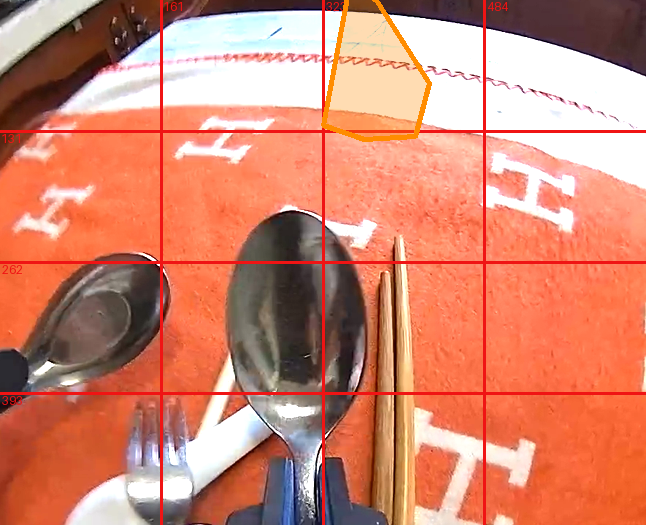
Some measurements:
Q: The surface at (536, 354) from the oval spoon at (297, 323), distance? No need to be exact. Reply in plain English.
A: The surface at (536, 354) and the oval spoon at (297, 323) are 0.09 m apart.
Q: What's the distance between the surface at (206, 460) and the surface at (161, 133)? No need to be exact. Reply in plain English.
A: Going straight from the surface at (206, 460) to the surface at (161, 133) covers 0.22 m.
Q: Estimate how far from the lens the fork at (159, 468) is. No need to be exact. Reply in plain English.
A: The photo places the fork at (159, 468) at a depth of 0.12 m.
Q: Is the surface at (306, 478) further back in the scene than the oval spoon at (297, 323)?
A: no
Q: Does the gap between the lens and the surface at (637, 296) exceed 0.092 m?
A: yes
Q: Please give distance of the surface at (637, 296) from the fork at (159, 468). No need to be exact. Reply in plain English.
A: distance from the surface at (637, 296) to the fork at (159, 468) is roughly 0.21 m
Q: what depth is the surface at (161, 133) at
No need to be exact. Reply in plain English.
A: In camera coordinates, the surface at (161, 133) has a depth of 0.28 m.
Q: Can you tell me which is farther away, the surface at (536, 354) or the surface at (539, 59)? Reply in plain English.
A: In this photo, of the surface at (536, 354) and the surface at (539, 59), the more distant one is the surface at (539, 59).
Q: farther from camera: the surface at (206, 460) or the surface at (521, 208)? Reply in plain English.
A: Measured from the camera, the farther of the surface at (206, 460) and the surface at (521, 208) is the surface at (521, 208).
